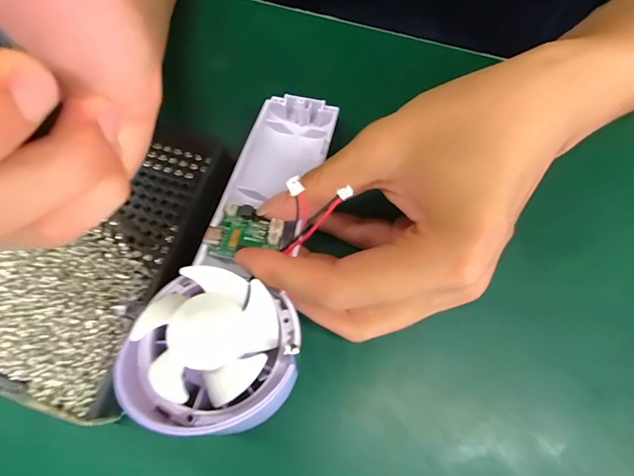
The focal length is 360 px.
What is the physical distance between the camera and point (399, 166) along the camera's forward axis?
13.7 cm

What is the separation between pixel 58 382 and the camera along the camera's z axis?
0.472ft

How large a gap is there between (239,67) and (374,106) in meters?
0.10

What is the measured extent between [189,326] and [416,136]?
106 millimetres

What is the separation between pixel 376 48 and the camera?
256mm

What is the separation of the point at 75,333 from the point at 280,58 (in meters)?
0.21

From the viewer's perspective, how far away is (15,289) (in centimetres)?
15.8

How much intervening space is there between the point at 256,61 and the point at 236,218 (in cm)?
14.4

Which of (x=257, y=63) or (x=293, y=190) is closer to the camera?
(x=293, y=190)

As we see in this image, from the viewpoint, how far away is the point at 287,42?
0.835 ft

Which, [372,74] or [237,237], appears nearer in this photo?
[237,237]

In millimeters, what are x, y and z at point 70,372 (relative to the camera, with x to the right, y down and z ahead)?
(-100, 54, 146)

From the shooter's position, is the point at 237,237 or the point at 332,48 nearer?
the point at 237,237

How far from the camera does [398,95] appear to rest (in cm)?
25.7

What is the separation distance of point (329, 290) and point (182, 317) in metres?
0.05

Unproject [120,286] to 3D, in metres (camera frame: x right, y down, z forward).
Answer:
(-0.090, 0.022, 0.165)

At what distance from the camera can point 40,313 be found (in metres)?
0.15

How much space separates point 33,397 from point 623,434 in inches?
12.93

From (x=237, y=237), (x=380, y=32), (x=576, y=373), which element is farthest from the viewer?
(x=576, y=373)

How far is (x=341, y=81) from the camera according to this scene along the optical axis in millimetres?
264

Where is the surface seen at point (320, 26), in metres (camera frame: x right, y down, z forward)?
(0.003, -0.149, 0.254)

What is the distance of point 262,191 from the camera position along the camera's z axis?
7.41 inches

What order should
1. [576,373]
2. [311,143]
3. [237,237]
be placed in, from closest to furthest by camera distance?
[237,237] < [311,143] < [576,373]
